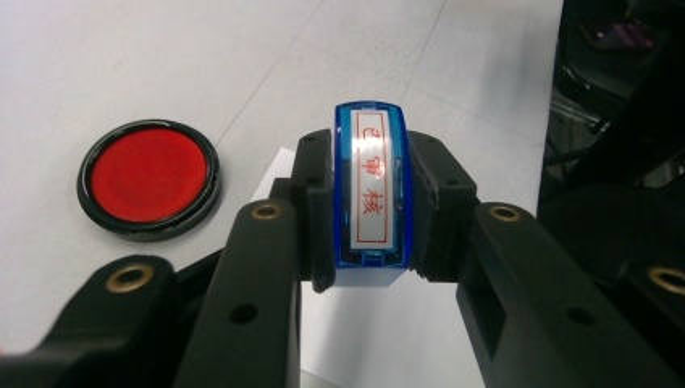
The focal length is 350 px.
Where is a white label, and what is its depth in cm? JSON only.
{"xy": [372, 217], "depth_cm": 9.7}
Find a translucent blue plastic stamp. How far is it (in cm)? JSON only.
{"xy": [372, 196], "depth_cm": 9.7}
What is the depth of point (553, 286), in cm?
5.8
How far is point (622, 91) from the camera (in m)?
0.644
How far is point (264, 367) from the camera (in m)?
0.046
